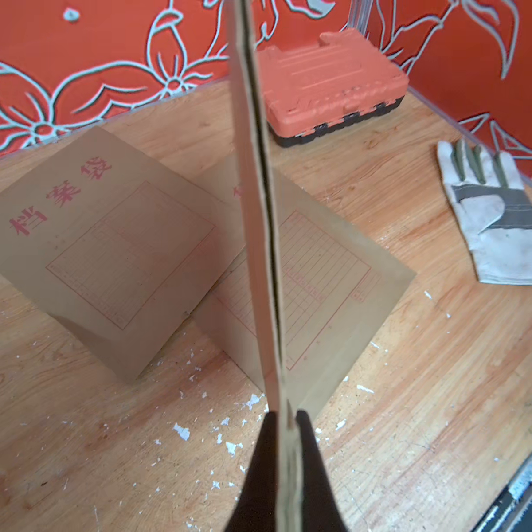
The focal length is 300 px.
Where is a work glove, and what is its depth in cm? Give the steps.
Pixel: (507, 237)
Endpoints: (457, 142), (528, 284)
Size in the image = √((528 − 457)² + (284 − 142)²) = 159 px
Actual size ≈ 24.6 cm
Distance from the camera = focal length × actual size ÷ size in the image = 300 × 24.6 ÷ 159 = 46.4 cm
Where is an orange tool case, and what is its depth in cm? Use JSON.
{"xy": [333, 84], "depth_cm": 50.8}
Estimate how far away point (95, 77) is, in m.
0.491
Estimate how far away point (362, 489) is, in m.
0.295
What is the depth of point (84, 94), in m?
0.497
